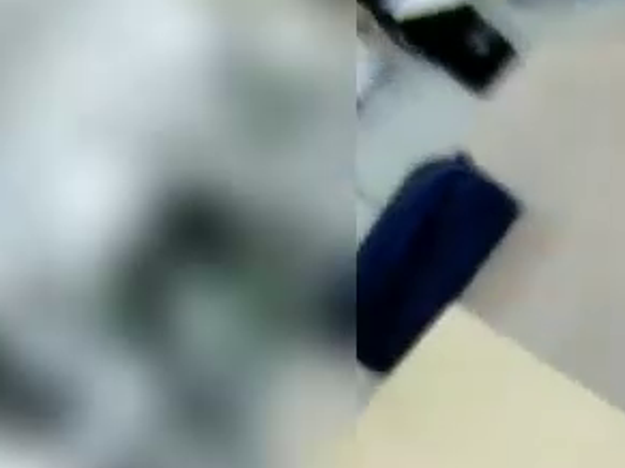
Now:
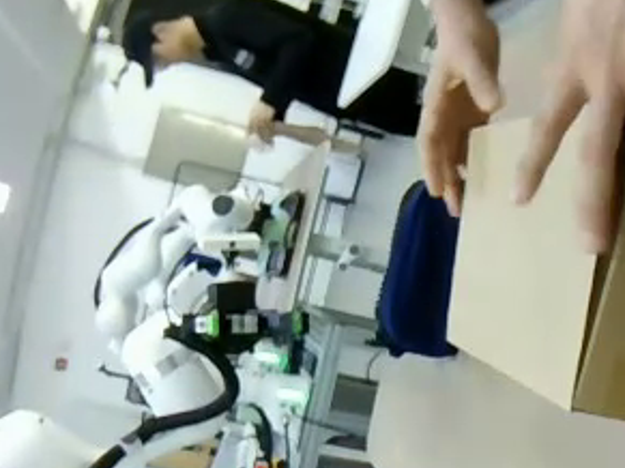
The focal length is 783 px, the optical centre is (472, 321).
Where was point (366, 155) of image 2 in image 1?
[393, 66]
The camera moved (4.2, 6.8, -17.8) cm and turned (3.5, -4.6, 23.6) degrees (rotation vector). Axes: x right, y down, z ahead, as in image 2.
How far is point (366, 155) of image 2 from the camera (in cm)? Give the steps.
In image 1: (393, 66)
Lens distortion: too large to triangulate
Depth by eye ≈ 563.3 cm
